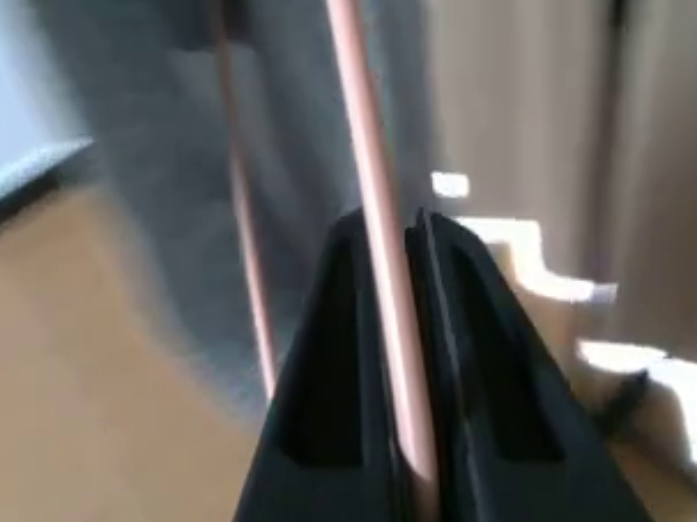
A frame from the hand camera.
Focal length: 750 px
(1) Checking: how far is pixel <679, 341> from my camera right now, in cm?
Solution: 99.9 cm.
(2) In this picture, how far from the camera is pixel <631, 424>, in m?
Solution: 1.143 m.
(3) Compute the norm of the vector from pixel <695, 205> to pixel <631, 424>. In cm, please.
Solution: 45.3 cm.
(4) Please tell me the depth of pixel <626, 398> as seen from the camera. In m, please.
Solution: 1.167 m.
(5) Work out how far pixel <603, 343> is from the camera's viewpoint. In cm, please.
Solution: 121.3 cm.
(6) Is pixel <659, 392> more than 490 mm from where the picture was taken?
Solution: Yes.
